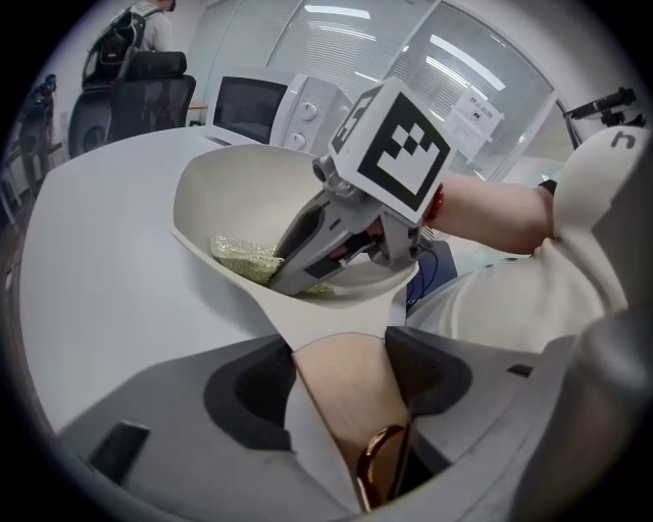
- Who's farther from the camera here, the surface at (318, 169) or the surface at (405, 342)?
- the surface at (318, 169)
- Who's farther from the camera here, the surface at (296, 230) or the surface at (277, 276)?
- the surface at (296, 230)
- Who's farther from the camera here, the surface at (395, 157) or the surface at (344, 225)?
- the surface at (344, 225)
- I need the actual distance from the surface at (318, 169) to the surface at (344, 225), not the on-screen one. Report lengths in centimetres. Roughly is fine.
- about 6 cm
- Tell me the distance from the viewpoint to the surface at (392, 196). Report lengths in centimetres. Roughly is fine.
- about 8 cm
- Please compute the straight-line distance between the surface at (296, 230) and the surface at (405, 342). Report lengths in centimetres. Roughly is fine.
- about 14 cm
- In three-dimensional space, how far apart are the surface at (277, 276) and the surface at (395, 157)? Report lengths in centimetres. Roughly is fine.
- about 13 cm
